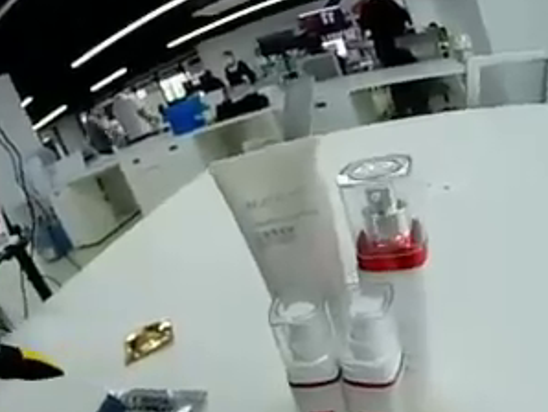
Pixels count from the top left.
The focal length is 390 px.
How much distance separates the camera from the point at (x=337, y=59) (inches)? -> 160.0 inches from the camera.
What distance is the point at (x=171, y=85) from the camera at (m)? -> It's 5.569 metres away.
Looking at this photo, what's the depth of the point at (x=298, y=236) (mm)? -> Around 213 millimetres.
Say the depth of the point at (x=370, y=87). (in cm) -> Close to 245.0 centimetres.
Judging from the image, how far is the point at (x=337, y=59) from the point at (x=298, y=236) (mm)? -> Roughly 4248 millimetres.
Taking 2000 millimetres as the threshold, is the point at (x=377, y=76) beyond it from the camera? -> yes
